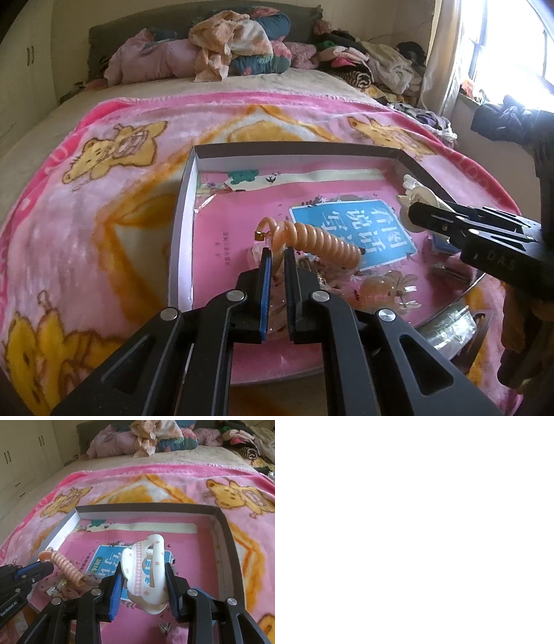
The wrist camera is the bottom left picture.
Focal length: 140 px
In this image, the depth of the spot at pixel (169, 625) is roughly 11.1 cm.
Seen from the camera, the small metal clip @ (164, 627) lies at a depth of 10.9 cm.
From the viewpoint of this photo, the spot at pixel (136, 504) is 24.9 cm away.
